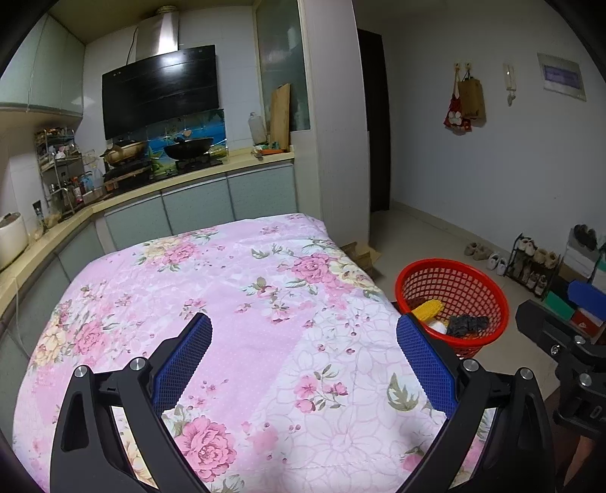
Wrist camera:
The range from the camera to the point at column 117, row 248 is 0.99 m.
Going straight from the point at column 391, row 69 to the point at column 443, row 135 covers 0.90 m.
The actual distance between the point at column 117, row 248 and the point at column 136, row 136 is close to 0.83 m.
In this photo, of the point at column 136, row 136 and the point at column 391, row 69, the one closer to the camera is the point at column 136, row 136.
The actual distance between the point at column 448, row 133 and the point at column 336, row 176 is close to 1.35 m.
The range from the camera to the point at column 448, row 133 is 1.54 m.
